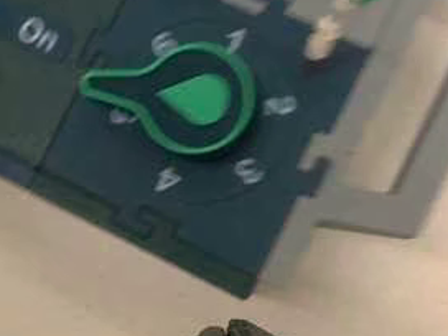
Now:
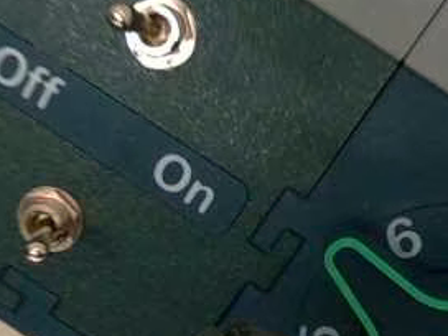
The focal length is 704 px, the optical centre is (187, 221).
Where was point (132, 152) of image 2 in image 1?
[7, 23]
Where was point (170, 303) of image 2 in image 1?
[34, 108]
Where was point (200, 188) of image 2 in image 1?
[46, 37]
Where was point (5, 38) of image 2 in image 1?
out of view
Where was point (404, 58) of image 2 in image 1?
out of view
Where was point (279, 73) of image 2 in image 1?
out of view
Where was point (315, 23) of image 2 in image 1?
out of view
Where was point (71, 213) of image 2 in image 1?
out of view
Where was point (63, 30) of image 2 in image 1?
out of view
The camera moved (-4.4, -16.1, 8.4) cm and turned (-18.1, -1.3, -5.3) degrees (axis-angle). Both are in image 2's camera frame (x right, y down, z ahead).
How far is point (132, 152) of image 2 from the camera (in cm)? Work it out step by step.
Same point in image 1: (7, 23)
Lens distortion: small
Without the rotation = (7, 23) rotated by (18.1, 1.3, 5.3) degrees = (30, -267)
Shift in y = -267 - 152 = -419 px
Pixels from centre = -267 - 221 = -488 px
Depth = (focal length * move down - pixels from centre * move ahead) / shift = (704 * (-16.1) - (-488) * 8.4) / (-419) = (-11334.4 - (-4099.2)) / (-419) = -7235.2 / (-419) = 17.3 cm
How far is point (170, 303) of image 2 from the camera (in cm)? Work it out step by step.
Same point in image 1: (34, 108)
Lens distortion: small
Without the rotation = (34, 108) rotated by (18.1, 1.3, 5.3) degrees = (58, -155)
Shift in y = -155 - 303 = -458 px
Pixels from centre = -155 - 221 = -376 px
Depth = (focal length * move down - pixels from centre * move ahead) / shift = (704 * (-16.1) - (-376) * 8.4) / (-458) = (-11334.4 - (-3158.4)) / (-458) = -8176 / (-458) = 17.9 cm
